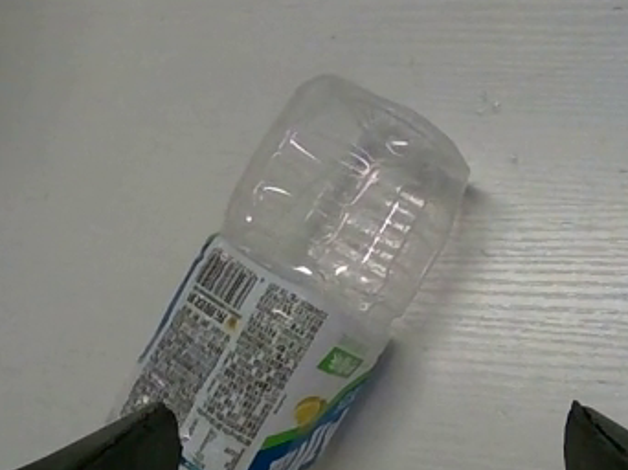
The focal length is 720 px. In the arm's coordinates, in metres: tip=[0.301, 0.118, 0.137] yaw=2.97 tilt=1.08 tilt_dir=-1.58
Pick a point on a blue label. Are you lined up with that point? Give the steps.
Blue label: pixel (294, 324)
Where the gripper would land if lowered vertically: (480, 443)
Offset right in the picture: about -0.046 m
Offset up in the picture: about 0.035 m
Picture right, in the arm's axes = (cos(yaw), sin(yaw)) = (cos(2.97), sin(2.97)) = (-0.985, 0.171)
Picture up, in the arm's axes = (-sin(yaw), cos(yaw)) = (-0.171, -0.985)
Move = offset right * picture right + offset up * picture up = -0.046 * (-0.985, 0.171) + 0.035 * (-0.171, -0.985) = (0.039, -0.042) m
Goal = tip + move = (0.301, 0.118) + (0.039, -0.042) = (0.340, 0.076) m
Length of the move = sqrt(0.039^2 + (-0.042)^2) = 0.057 m
Lined up (within 0.02 m)? 0.057 >= 0.02, so no
